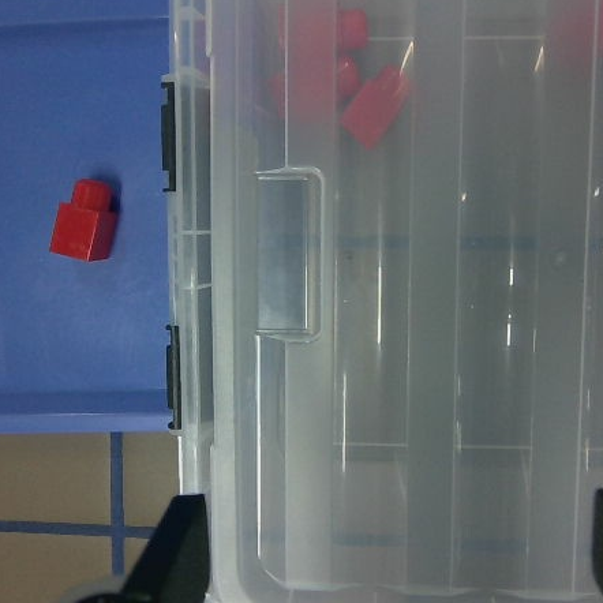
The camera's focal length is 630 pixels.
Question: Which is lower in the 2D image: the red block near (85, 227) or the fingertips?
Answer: the fingertips

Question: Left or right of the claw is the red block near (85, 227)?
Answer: left

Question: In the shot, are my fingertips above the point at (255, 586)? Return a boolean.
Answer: true

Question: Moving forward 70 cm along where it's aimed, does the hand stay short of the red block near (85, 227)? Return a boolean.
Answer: false

